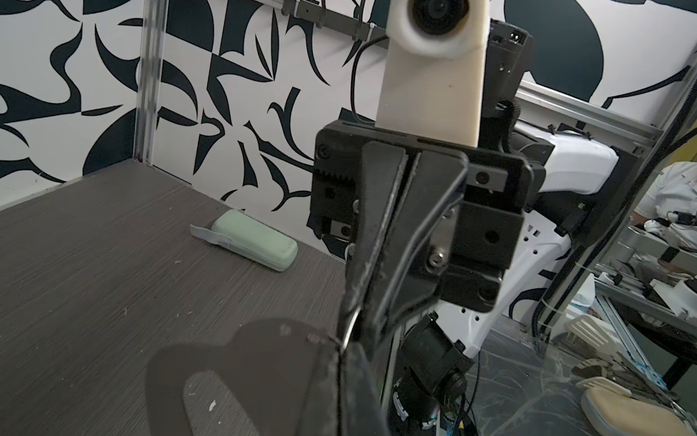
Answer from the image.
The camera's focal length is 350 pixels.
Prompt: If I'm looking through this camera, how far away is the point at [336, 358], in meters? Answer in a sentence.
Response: The z-distance from the camera to the point at [336, 358] is 0.090 meters.

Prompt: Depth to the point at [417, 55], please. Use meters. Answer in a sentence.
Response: The camera sees the point at [417, 55] at a depth of 0.133 meters.

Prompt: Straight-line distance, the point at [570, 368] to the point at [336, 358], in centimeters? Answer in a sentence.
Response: The point at [570, 368] and the point at [336, 358] sit about 83.5 centimeters from each other.

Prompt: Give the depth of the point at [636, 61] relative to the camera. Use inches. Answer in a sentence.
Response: Measured from the camera, the point at [636, 61] is 22.7 inches away.

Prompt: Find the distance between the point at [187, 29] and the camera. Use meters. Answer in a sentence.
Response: From the viewpoint of this photo, the point at [187, 29] is 0.747 meters away.

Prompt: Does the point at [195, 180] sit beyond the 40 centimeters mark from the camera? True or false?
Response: True.

